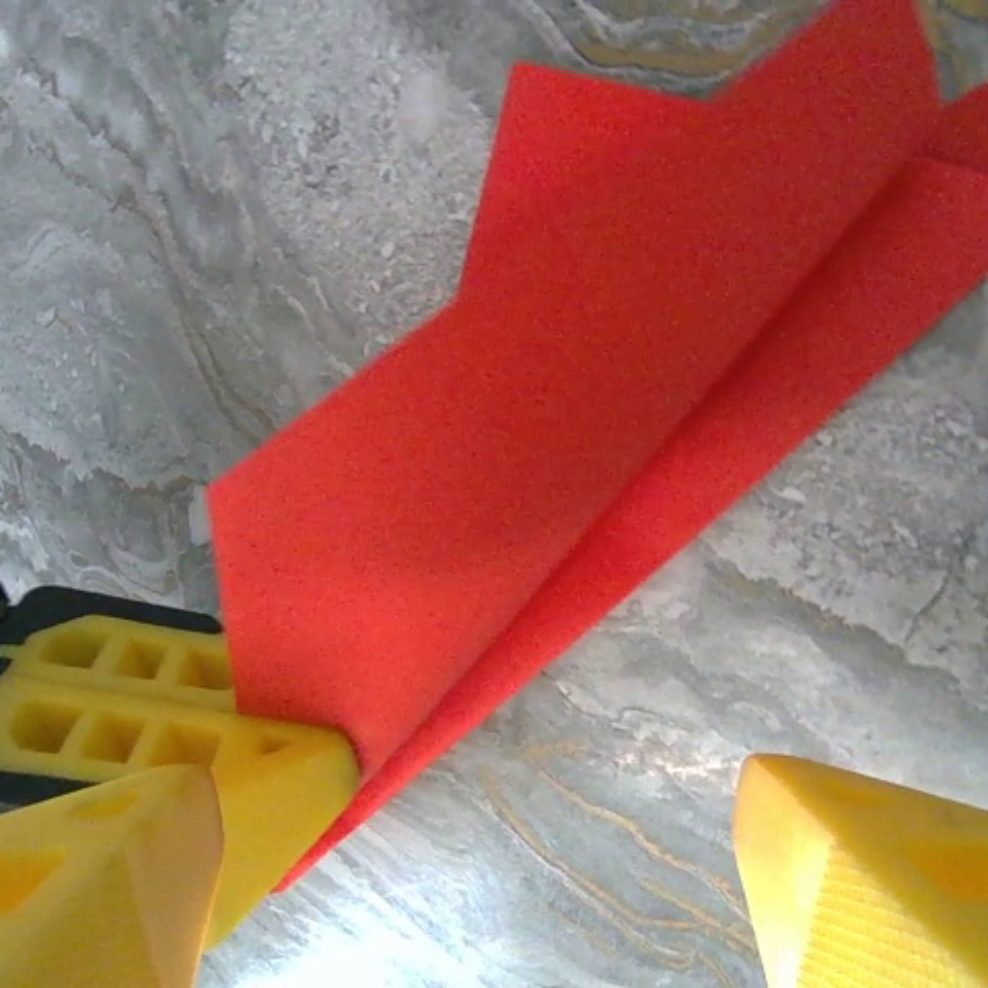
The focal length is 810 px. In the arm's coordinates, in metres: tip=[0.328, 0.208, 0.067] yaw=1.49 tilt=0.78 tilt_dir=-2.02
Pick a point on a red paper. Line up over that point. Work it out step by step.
Red paper: pixel (387, 556)
Where the gripper would land: (691, 664)
Offset right in the image ≈ -0.030 m
Offset up in the image ≈ 0.021 m
Image right, in the arm's axes = (cos(yaw), sin(yaw)) = (cos(1.49), sin(1.49)) = (0.081, 0.997)
Image up, in the arm's axes = (-sin(yaw), cos(yaw)) = (-0.997, 0.081)
Move = offset right × image right + offset up × image up = -0.030 × (0.081, 0.997) + 0.021 × (-0.997, 0.081) = (-0.023, -0.028) m
Goal = tip + move = (0.328, 0.208) + (-0.023, -0.028) = (0.305, 0.180) m
Distance to move = √((-0.023)² + (-0.028)²) = 0.036 m
Already lined up (within 0.02 m)? 0.036 ≥ 0.02, so no
